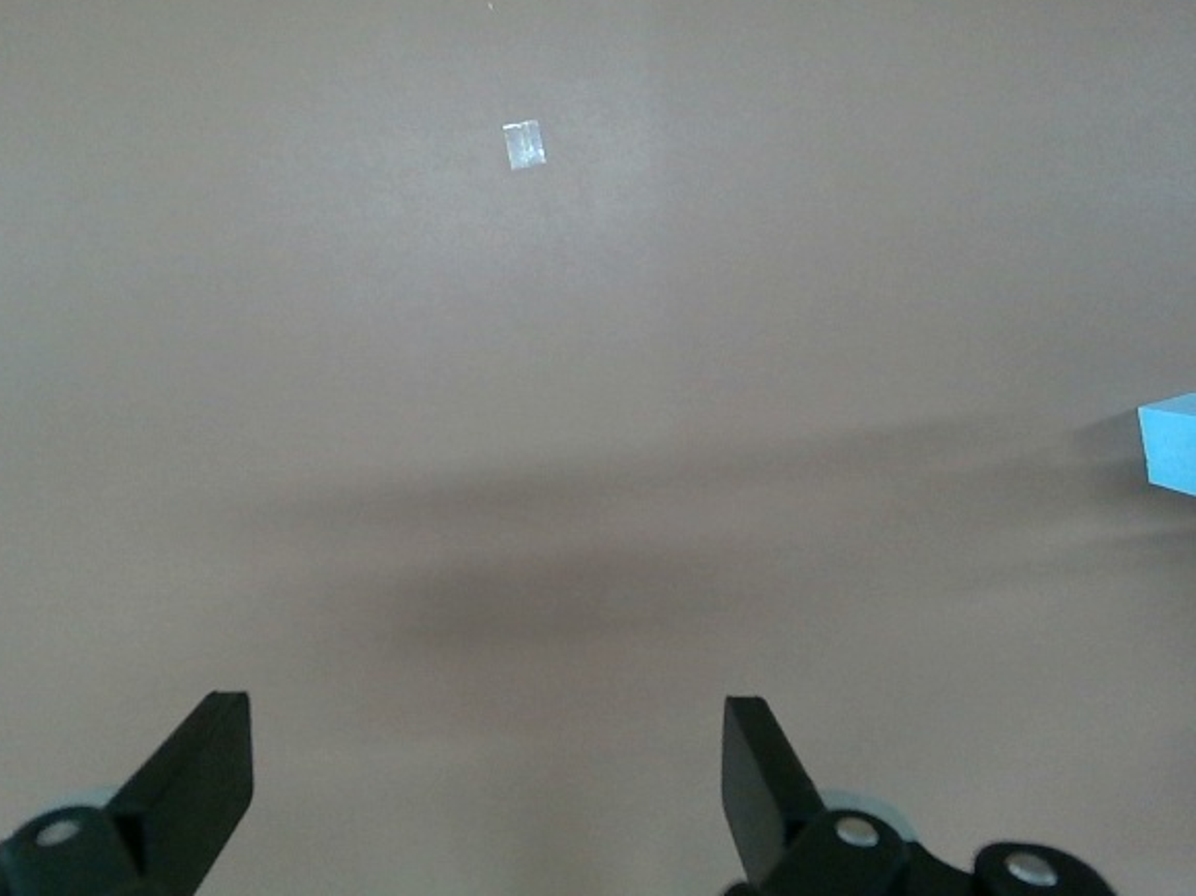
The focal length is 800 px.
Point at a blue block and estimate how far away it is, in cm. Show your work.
Position in the image: (1165, 421)
Endpoints: (1167, 400), (1167, 487)
Size in the image = 487 - 400 = 87 px
Actual size: about 6.3 cm
Depth = focal length * actual size / size in the image = 800 * 6.3 / 87 = 57.9 cm
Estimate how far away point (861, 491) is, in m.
0.592
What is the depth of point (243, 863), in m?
0.628
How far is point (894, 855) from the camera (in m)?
0.100
